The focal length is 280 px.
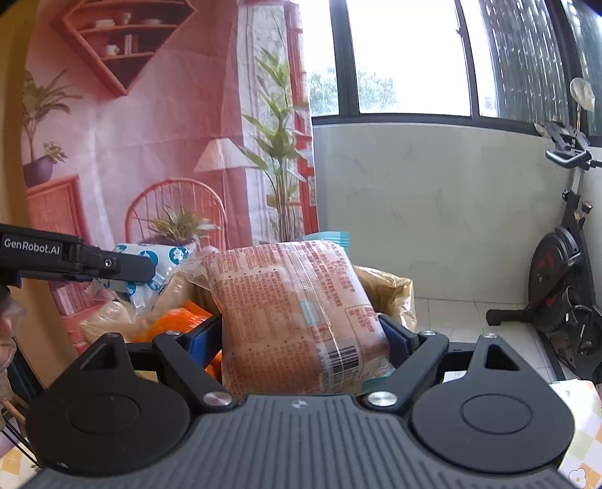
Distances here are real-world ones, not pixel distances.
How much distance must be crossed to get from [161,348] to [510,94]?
1.87 metres

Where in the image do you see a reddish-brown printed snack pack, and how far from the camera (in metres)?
(297, 313), 0.117 metres

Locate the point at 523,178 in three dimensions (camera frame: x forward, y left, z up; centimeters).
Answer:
(109.3, -119.0, 37.0)

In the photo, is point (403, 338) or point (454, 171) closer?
point (403, 338)

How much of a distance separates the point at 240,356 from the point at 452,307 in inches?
63.48

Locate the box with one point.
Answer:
[391, 290]

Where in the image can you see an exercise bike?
(564, 278)

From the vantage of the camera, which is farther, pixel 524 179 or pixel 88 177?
pixel 524 179

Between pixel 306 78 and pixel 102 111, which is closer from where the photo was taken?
pixel 102 111

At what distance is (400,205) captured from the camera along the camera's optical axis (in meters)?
1.43

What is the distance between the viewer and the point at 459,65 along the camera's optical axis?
3.778 ft

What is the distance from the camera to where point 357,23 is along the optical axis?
4.166ft

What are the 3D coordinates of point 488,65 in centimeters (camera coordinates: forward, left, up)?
(107.7, -110.6, 106.4)

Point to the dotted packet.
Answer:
(157,263)

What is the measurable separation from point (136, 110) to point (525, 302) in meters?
2.14

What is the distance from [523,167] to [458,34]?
0.86 meters

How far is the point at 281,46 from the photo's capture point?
3.458 feet

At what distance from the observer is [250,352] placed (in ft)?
0.35

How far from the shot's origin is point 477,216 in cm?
127.3

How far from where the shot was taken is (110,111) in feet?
2.28

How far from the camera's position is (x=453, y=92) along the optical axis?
123.3 cm
